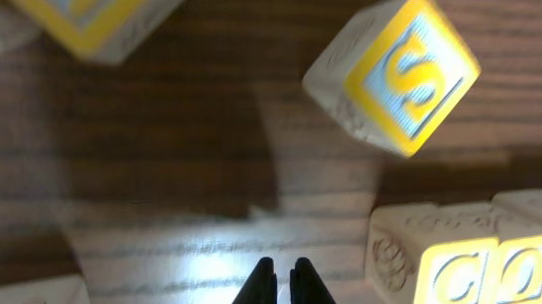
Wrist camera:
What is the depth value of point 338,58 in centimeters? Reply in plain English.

Point 338,58 sits about 8.6cm away.

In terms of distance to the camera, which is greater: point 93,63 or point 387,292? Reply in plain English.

Point 387,292, I'd say.

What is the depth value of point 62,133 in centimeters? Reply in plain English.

Looks like 9.0cm.

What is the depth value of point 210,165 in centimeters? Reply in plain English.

10.2cm.

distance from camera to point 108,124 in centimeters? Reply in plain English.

Estimated at 9.3cm.

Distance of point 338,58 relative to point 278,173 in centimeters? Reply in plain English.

Looks like 4.2cm.

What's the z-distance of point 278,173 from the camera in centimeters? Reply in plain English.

I'd say 10.9cm.

